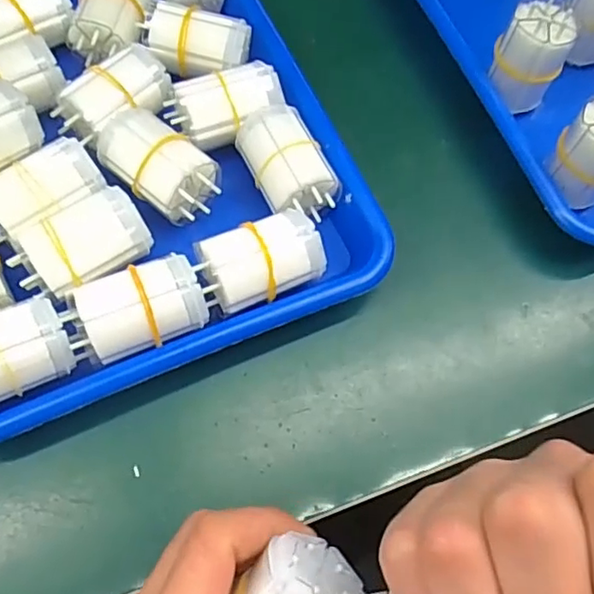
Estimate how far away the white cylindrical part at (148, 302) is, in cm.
27.7
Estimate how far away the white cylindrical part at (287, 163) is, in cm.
32.4
